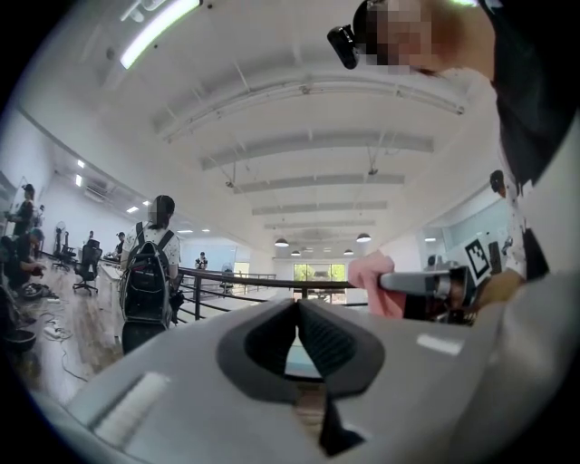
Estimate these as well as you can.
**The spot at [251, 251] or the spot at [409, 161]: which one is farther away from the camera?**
The spot at [251, 251].

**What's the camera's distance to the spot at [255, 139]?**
Roughly 264 cm.

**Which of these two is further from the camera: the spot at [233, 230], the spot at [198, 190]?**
The spot at [233, 230].

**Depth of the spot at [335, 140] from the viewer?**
Roughly 263 cm.

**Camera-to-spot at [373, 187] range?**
Roughly 413 cm.

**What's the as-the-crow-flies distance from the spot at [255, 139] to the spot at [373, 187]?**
Roughly 389 cm.

